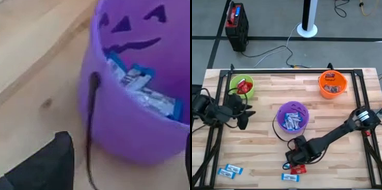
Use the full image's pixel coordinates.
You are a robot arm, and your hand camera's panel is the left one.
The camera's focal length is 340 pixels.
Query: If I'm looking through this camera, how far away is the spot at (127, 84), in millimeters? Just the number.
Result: 412
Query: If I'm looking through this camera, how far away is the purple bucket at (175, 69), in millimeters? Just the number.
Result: 425
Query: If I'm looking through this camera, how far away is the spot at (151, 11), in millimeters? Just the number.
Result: 385
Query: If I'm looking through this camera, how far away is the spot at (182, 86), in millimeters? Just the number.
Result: 425
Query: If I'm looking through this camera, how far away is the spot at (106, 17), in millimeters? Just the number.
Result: 354
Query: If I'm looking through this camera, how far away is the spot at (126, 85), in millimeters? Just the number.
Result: 412
